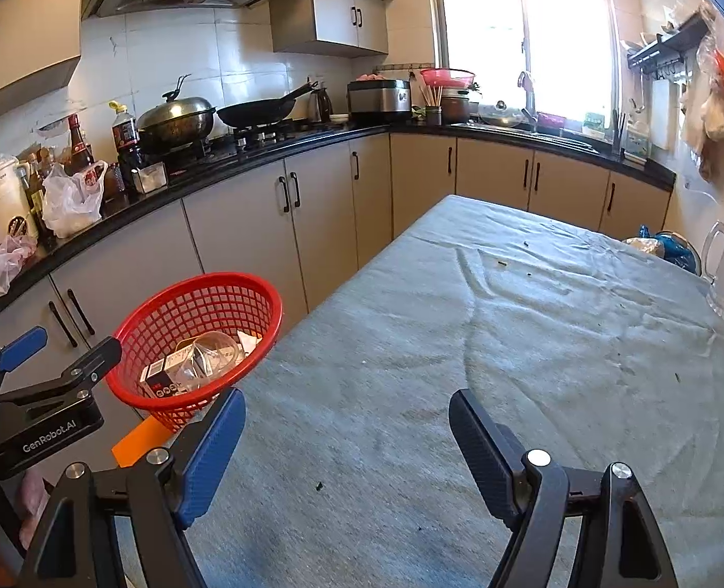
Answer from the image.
Between the basket seen at column 198, row 281 and the grey cloth seen at column 507, row 337, the greater distance from the camera belongs to the basket.
The distance between the lens and the spot at pixel column 592, row 293 is 0.32 metres.
Checking the spot at pixel column 522, row 440 against the spot at pixel column 291, row 126, the farther from the camera turns out to be the spot at pixel column 291, row 126.
